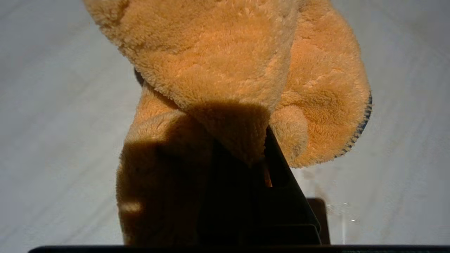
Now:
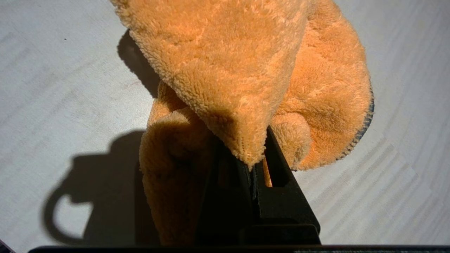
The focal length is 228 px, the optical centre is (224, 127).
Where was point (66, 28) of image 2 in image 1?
out of view
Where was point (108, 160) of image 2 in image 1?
out of view
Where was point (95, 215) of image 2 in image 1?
out of view
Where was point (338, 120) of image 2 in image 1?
moved
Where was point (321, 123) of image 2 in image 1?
moved
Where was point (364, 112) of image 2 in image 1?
moved
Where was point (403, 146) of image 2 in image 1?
out of view
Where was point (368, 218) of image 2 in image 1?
out of view
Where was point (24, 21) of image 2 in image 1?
out of view
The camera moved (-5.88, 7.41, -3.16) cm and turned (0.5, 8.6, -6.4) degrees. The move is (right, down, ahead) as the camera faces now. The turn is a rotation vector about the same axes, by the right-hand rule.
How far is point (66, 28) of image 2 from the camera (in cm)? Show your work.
Match in image 1: out of view, so can't triangulate
Estimated depth ≈ 12.7 cm
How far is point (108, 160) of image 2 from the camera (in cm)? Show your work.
Match in image 1: out of view, so can't triangulate
Estimated depth ≈ 12.5 cm
